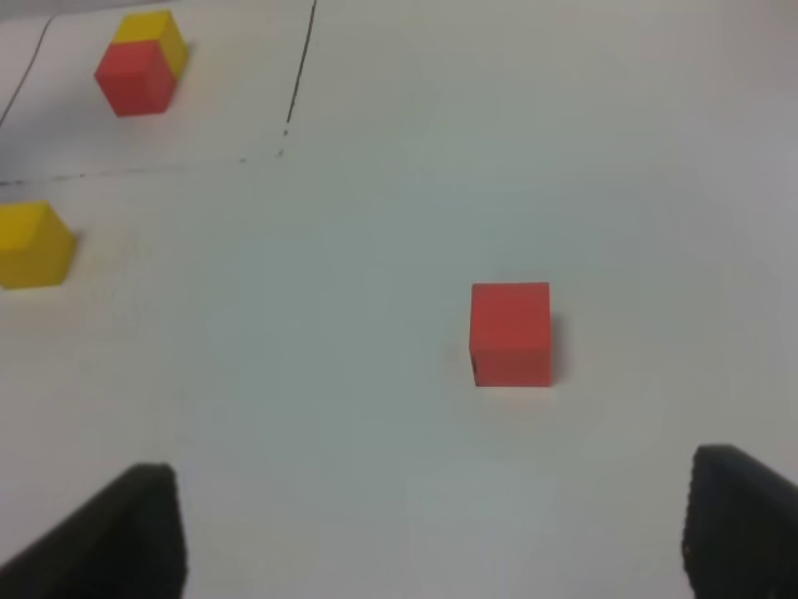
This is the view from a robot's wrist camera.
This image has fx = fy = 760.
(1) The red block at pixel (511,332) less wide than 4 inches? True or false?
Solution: True.
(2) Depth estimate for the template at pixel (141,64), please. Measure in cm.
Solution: Roughly 57.0 centimeters.
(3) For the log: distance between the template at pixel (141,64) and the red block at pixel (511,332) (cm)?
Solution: Roughly 36.9 centimeters.
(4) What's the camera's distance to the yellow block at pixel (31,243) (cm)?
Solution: Roughly 47.3 centimeters.
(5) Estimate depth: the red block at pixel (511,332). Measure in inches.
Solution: Roughly 14.8 inches.
